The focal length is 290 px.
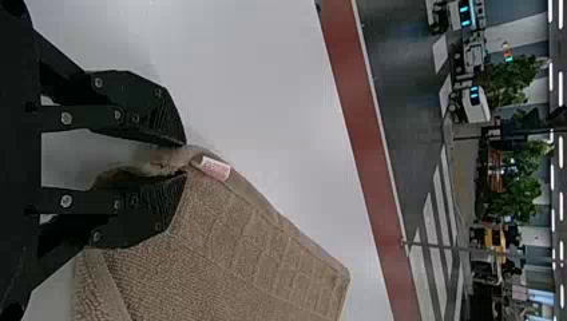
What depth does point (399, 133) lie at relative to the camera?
3.414 m

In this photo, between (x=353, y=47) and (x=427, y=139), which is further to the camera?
(x=427, y=139)

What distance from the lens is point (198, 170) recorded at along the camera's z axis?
8.62 inches

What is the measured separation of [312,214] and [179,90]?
0.203 meters

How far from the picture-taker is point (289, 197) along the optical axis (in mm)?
303

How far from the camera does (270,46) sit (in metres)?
0.293

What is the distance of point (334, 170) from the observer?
387mm

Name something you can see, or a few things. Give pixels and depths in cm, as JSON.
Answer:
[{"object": "pale label", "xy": [215, 167], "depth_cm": 22.7}]

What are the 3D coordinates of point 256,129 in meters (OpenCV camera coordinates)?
(-0.026, -0.028, 0.269)

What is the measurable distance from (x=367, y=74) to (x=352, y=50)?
0.344m

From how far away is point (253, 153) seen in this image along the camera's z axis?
0.867 ft

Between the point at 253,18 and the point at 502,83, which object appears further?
the point at 502,83

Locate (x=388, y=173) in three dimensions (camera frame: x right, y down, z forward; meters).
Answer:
(1.089, 0.144, 3.006)

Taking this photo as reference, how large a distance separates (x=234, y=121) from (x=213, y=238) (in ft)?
0.323

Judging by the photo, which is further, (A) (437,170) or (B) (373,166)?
(A) (437,170)

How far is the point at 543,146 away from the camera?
965.3 centimetres

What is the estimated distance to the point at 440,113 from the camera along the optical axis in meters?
5.691

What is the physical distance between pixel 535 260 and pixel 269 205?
1261.4cm
